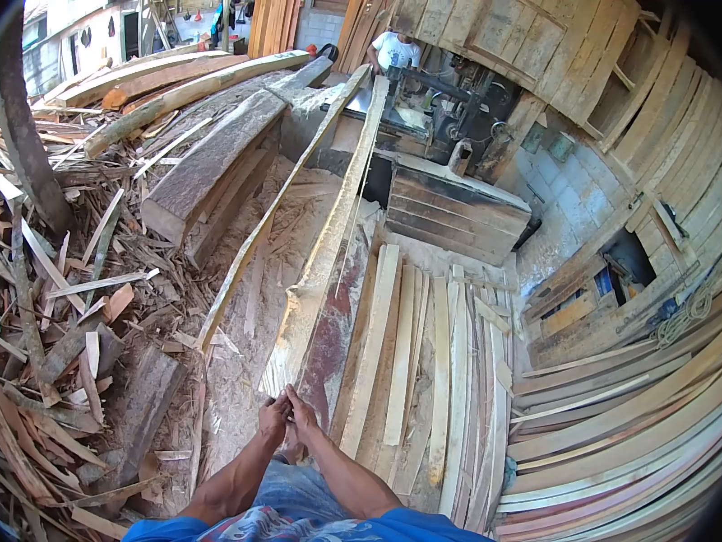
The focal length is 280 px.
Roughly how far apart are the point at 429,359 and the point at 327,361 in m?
0.732

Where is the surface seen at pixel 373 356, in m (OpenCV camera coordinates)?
(0.073, 0.493, 1.557)

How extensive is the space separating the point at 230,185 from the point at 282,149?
68.5 centimetres

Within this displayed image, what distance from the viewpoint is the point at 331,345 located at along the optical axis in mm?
1524

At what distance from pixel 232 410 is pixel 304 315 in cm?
86.1

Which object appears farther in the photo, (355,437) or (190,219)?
(355,437)

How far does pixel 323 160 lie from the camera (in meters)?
2.126

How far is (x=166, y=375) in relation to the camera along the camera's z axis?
39.55 inches

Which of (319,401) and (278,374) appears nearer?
(278,374)

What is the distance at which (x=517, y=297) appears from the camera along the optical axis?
7.134 feet

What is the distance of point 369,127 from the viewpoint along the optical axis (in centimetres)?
143.0

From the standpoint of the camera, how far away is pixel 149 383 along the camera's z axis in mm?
938

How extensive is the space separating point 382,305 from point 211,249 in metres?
1.134

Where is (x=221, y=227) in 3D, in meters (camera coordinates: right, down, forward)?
(-0.870, -0.281, 1.564)

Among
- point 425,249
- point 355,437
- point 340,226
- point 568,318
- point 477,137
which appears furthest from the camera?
point 425,249

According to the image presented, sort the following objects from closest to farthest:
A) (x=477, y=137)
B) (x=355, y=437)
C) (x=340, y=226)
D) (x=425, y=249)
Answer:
(x=340, y=226) < (x=355, y=437) < (x=477, y=137) < (x=425, y=249)

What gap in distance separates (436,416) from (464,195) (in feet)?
4.991

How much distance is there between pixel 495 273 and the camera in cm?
230.7

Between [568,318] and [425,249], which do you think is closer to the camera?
[568,318]

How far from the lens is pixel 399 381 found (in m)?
1.606

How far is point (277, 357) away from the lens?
0.628 m

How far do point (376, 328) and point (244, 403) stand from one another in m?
0.896

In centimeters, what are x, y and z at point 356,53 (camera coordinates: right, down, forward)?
(-1.3, -470.7, 464.5)
